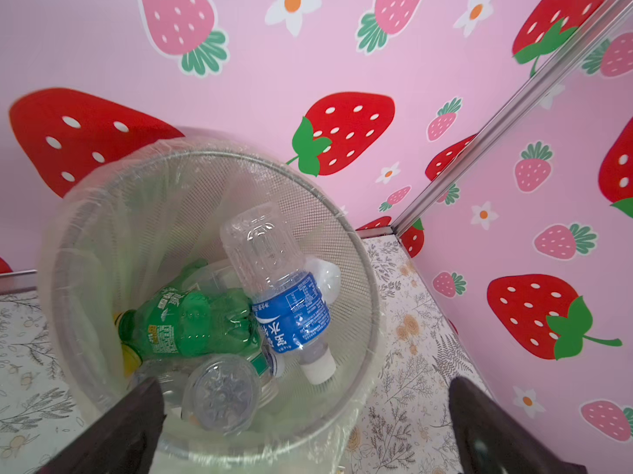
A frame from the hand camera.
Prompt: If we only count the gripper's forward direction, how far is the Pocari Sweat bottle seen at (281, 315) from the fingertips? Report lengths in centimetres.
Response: 12.9 cm.

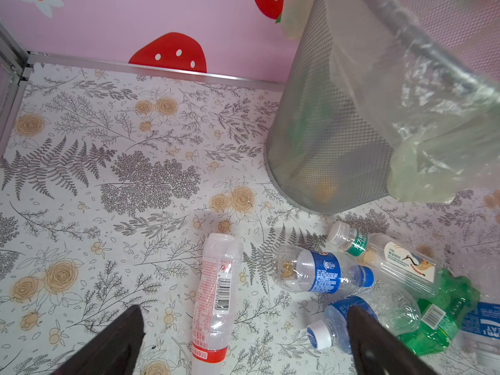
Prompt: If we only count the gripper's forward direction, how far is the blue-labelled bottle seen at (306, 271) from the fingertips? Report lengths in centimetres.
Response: 15.4 cm.

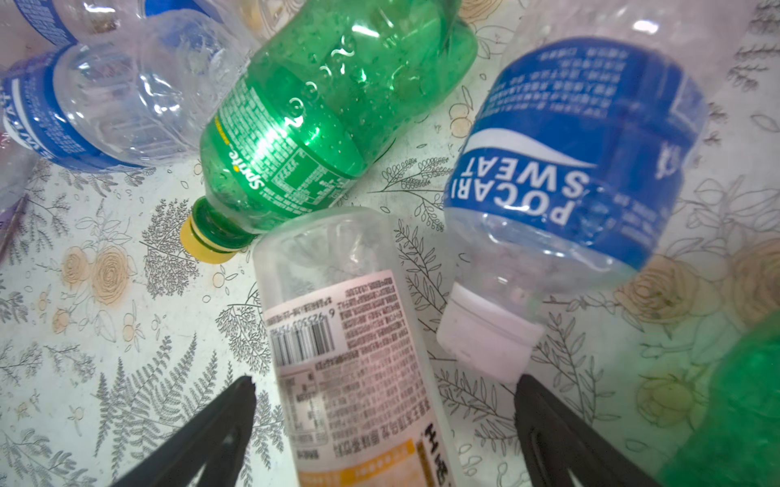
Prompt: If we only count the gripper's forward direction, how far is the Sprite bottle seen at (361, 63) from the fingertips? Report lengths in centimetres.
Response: 4.4 cm.

